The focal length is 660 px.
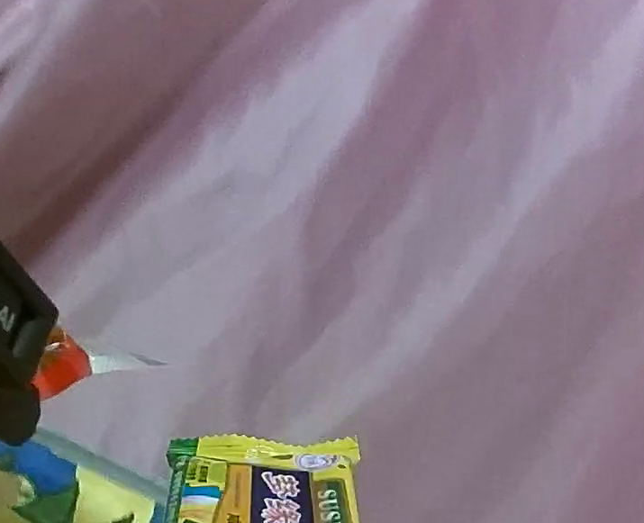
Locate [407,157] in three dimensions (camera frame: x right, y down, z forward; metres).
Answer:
(0.052, -0.065, 0.404)

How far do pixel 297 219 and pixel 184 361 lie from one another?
111 millimetres

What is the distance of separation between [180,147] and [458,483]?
0.926ft

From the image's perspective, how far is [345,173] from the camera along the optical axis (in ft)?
1.366

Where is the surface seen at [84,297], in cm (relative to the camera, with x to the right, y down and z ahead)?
(-14.9, 2.0, 40.4)

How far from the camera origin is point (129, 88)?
0.401 metres

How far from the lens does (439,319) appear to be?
0.378 m

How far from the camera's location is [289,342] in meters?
0.391

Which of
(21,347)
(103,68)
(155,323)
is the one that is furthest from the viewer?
(155,323)

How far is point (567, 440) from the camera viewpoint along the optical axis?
413mm

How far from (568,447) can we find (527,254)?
0.455 ft

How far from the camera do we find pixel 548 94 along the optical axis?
38.2 centimetres

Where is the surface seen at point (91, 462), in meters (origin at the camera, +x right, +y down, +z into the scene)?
(-0.138, 0.117, 0.369)

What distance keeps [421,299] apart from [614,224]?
134 millimetres

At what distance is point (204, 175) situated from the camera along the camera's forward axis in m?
0.426

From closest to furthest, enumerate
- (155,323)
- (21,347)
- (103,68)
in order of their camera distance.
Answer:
(21,347)
(103,68)
(155,323)

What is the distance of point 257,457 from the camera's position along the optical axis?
15.3 cm

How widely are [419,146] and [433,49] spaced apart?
77mm

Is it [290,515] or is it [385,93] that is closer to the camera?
[290,515]

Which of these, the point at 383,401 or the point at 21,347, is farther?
the point at 383,401

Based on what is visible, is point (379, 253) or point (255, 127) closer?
point (379, 253)

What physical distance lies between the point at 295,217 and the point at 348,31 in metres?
0.146

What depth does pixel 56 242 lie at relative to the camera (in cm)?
41.4
